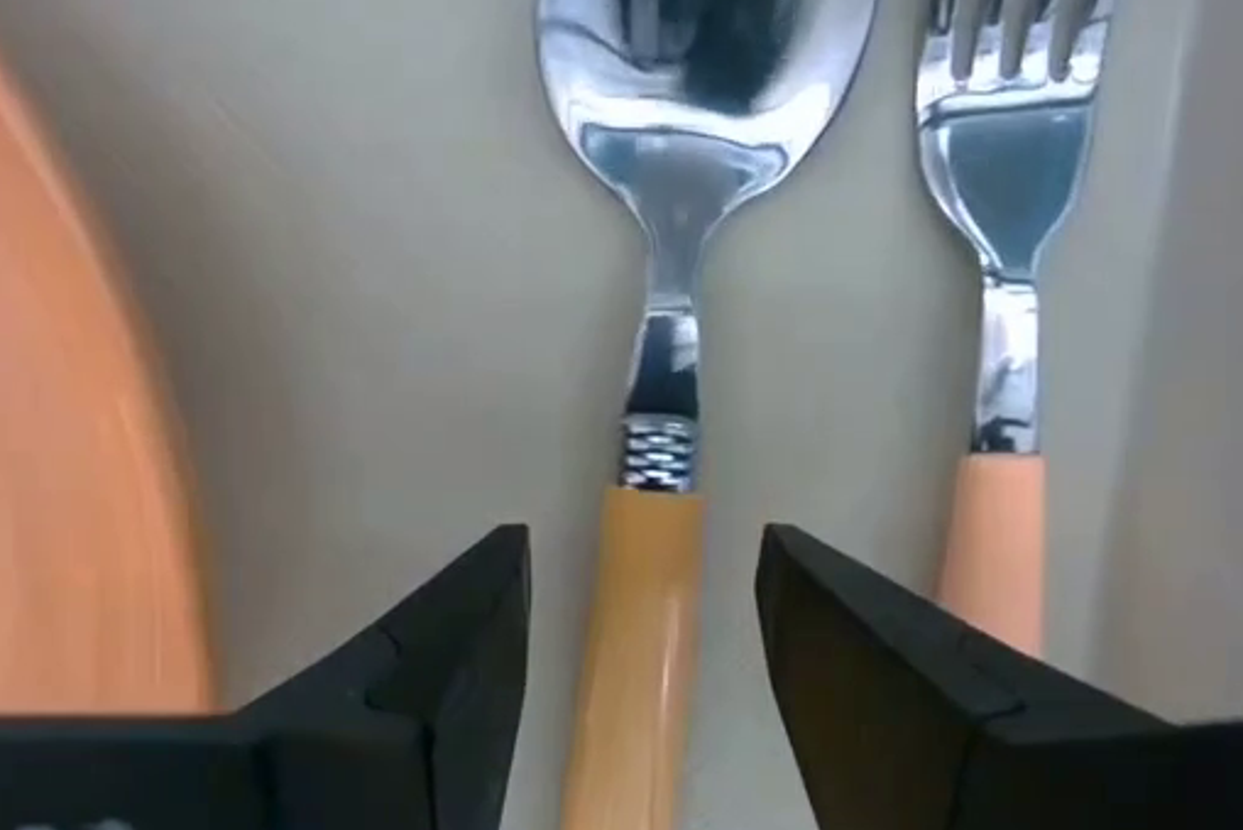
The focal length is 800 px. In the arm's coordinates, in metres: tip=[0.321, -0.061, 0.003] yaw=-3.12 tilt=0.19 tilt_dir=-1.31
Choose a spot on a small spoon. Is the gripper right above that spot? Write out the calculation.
Small spoon: at (664, 348)
Spot straight below the gripper: (633, 547)
Error right in the picture: about 0.005 m
Error up in the picture: about 0.028 m
Picture right, in the arm's axes = (cos(yaw), sin(yaw)) = (cos(-3.12), sin(-3.12)) = (-1.000, -0.022)
Picture up, in the arm's axes = (-sin(yaw), cos(yaw)) = (0.022, -1.000)
Move = error right * picture right + error up * picture up = 0.005 * (-1.000, -0.022) + 0.028 * (0.022, -1.000) = (-0.004, -0.028) m
New position = tip + move = (0.321, -0.061) + (-0.004, -0.028) = (0.317, -0.089) m
Distance to move = sqrt((-0.004)^2 + (-0.028)^2) = 0.028 m
Lined up (within 0.02 m)? 0.028 >= 0.02, so no
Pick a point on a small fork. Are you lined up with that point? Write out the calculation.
Small fork: at (994, 299)
Spot straight below the gripper: (633, 547)
Error right in the picture: about 0.052 m
Error up in the picture: about 0.035 m
Picture right, in the arm's axes = (cos(yaw), sin(yaw)) = (cos(-3.12), sin(-3.12)) = (-1.000, -0.022)
Picture up, in the arm's axes = (-sin(yaw), cos(yaw)) = (0.022, -1.000)
Move = error right * picture right + error up * picture up = 0.052 * (-1.000, -0.022) + 0.035 * (0.022, -1.000) = (-0.051, -0.036) m
New position = tip + move = (0.321, -0.061) + (-0.051, -0.036) = (0.270, -0.097) m
Distance to move = sqrt((-0.051)^2 + (-0.036)^2) = 0.062 m
Lined up (within 0.02 m)? 0.062 >= 0.02, so no
